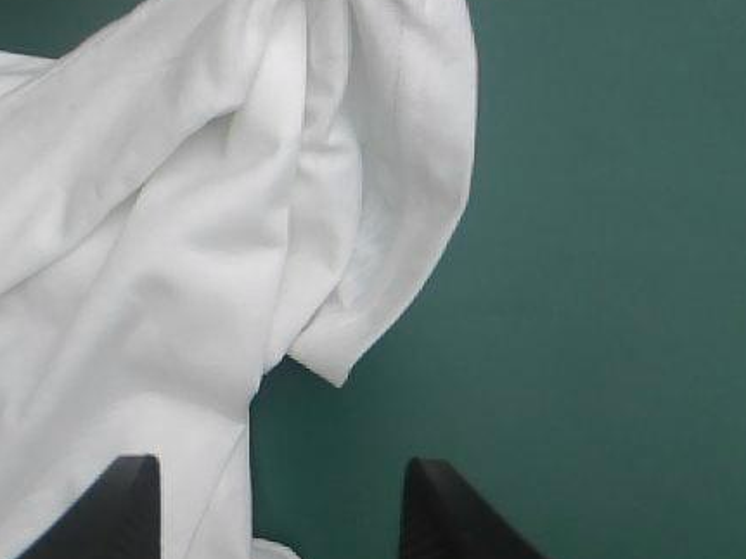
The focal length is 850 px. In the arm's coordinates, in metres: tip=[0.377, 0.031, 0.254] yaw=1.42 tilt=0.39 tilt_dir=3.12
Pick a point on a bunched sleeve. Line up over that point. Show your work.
Bunched sleeve: pixel (385, 127)
Going straight down, the gripper lands at: (299, 397)
Offset right in the picture ≈ 0.024 m
Offset up in the picture ≈ 0.086 m
Picture right, in the arm's axes = (cos(yaw), sin(yaw)) = (cos(1.42), sin(1.42)) = (0.150, 0.989)
Picture up, in the arm's axes = (-sin(yaw), cos(yaw)) = (-0.989, 0.150)
Move = offset right × picture right + offset up × picture up = 0.024 × (0.150, 0.989) + 0.086 × (-0.989, 0.150) = (-0.081, 0.037) m
Target = tip + move = (0.377, 0.031) + (-0.081, 0.037) = (0.296, 0.068) m
Length of the move = √((-0.081)² + 0.037²) = 0.089 m
Lined up before the move (within 0.02 m)? 0.089 ≥ 0.02, so no
